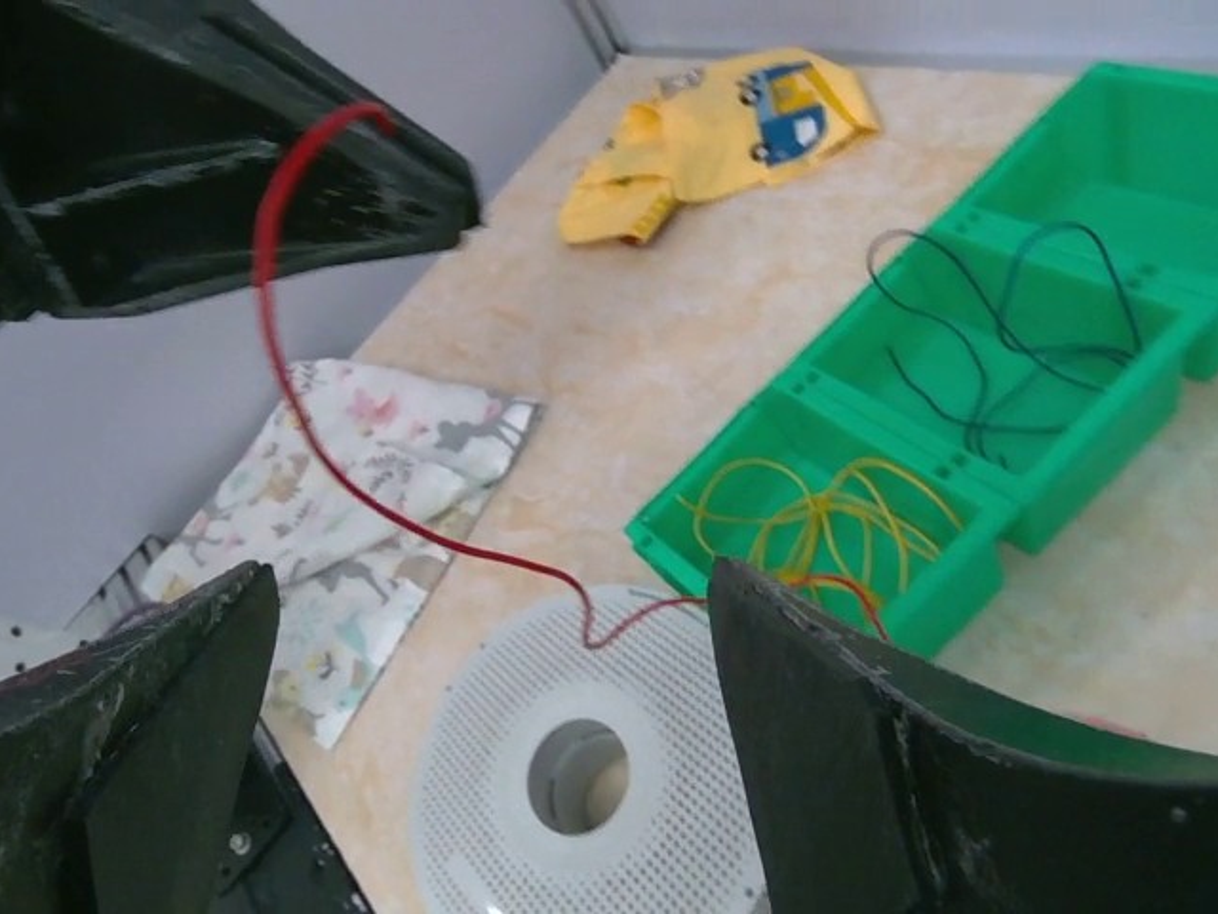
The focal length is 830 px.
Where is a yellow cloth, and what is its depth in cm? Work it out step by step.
Location: (741, 122)
Opposite edges: (569, 196), (853, 74)
Size in the image = √((853 − 569)² + (196 − 74)²) = 309 px
Real size ≈ 24.5 cm
Distance from the camera = focal length × real size / size in the image = 830 × 24.5 / 309 = 65.8 cm
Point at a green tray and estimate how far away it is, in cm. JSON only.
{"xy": [790, 429], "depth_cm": 47.3}
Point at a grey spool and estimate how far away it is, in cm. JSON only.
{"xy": [550, 703], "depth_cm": 42.1}
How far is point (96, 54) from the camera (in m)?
0.137
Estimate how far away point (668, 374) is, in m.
0.594
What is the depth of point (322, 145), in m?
0.142
